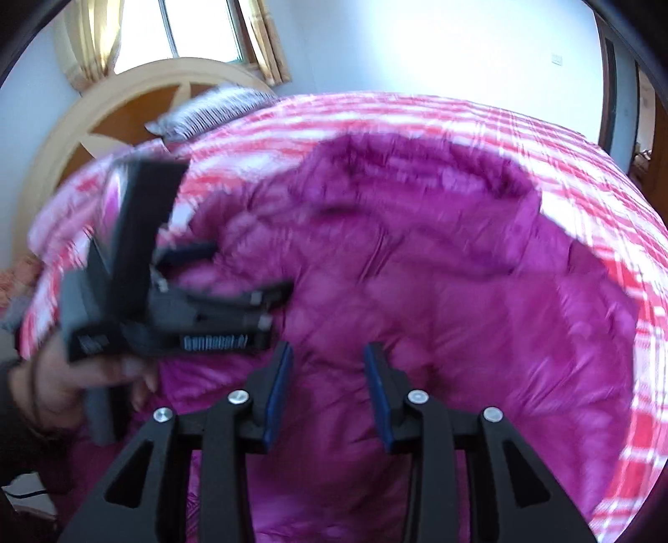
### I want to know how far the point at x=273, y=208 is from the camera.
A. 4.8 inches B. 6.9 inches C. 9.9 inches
C.

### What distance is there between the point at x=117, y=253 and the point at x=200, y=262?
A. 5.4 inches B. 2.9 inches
A.

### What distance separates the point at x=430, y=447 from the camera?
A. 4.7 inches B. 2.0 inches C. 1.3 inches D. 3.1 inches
B.

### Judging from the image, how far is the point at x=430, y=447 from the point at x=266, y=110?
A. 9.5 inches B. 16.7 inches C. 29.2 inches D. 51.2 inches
D.

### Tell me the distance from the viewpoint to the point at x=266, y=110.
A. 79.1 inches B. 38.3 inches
B.

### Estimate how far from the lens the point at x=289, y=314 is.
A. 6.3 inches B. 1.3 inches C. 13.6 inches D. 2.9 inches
A.

